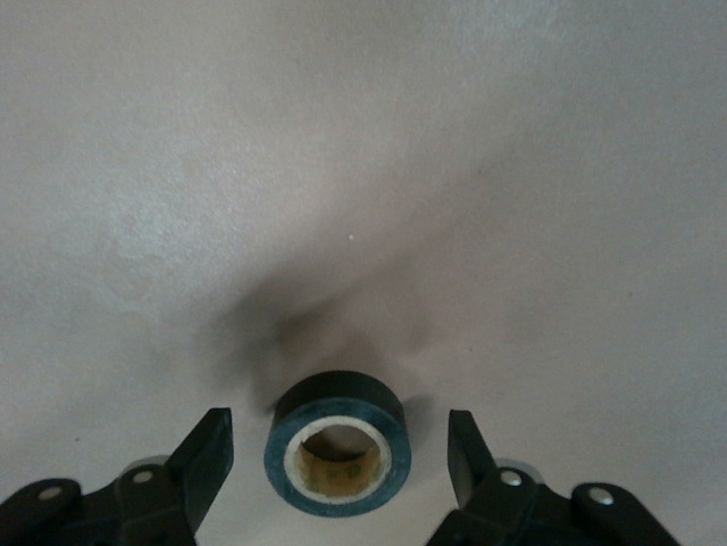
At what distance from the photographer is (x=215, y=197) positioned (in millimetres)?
138

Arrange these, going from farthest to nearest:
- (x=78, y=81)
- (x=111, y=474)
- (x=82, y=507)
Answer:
(x=111, y=474)
(x=78, y=81)
(x=82, y=507)

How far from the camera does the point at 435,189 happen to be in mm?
139

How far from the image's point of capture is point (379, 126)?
5.20 inches

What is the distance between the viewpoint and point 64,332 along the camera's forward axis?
0.152 meters

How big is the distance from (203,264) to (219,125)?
44 millimetres

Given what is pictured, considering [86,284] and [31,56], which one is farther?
[86,284]

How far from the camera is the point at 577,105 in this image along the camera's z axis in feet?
0.432

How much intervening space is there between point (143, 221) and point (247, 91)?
53mm

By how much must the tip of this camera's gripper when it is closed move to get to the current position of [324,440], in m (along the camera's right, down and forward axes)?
(-0.006, 0.000, 0.004)

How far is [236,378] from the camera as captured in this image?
160 mm

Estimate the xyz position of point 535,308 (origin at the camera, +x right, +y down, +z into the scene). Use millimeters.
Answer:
(59, 11, 154)

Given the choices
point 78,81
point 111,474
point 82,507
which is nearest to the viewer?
point 82,507

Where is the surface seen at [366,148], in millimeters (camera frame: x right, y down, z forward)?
(0, -39, 134)

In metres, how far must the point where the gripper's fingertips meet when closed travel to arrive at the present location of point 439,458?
0.041

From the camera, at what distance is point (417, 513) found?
7.22 inches

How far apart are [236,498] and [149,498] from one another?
88 mm

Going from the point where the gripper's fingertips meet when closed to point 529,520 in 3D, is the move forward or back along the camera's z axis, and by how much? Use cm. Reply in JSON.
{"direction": "back", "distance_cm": 6.5}

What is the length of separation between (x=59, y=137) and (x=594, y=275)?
6.93 inches

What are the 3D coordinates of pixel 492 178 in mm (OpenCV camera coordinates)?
(39, -31, 138)

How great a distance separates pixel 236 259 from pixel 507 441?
124mm

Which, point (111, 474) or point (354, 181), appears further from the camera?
point (111, 474)

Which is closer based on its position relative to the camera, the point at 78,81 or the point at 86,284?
the point at 78,81

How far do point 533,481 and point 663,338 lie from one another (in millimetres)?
89

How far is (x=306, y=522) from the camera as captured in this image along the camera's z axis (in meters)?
0.184

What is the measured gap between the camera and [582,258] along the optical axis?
0.148 metres

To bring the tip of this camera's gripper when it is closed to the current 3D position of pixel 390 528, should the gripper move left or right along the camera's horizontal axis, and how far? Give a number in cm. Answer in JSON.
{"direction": "right", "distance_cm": 2.0}
